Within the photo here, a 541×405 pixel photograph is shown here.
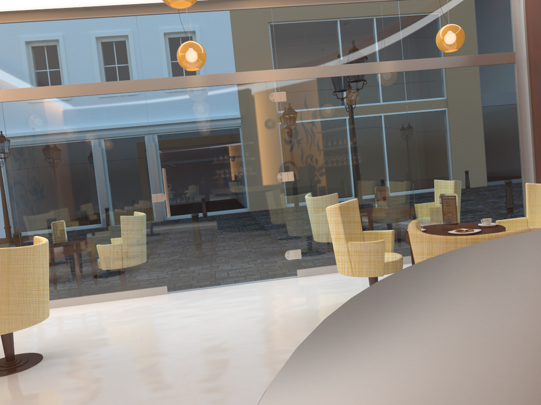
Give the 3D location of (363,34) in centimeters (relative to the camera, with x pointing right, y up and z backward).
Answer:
(118, 213, -594)

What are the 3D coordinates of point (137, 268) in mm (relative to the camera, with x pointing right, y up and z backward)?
(-1638, -808, -5752)

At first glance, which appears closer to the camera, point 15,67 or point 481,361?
point 481,361

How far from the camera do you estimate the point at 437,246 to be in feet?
7.49

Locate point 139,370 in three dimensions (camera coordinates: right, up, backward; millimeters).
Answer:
(-979, -1255, -3495)

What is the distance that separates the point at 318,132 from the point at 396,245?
1805 millimetres

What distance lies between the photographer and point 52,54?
18.1 feet

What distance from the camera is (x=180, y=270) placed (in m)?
5.82

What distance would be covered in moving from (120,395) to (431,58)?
530cm

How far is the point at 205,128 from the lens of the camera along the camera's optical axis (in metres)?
5.77

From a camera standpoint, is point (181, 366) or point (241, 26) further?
point (241, 26)

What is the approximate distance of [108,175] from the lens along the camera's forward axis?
565 centimetres

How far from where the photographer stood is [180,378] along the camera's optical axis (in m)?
3.28

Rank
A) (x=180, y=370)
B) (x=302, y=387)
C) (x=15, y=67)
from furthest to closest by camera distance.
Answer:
(x=15, y=67), (x=180, y=370), (x=302, y=387)

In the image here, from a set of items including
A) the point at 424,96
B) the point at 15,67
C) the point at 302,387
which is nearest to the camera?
the point at 302,387

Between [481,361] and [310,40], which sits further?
[310,40]

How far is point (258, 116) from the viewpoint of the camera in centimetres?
583

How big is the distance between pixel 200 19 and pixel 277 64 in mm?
1069

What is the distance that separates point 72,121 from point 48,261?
2.25 meters

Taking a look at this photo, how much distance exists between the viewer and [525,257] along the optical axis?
1162 millimetres

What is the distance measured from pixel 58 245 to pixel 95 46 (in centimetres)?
242

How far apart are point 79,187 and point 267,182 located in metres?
2.27

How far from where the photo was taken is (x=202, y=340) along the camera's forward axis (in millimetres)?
3996
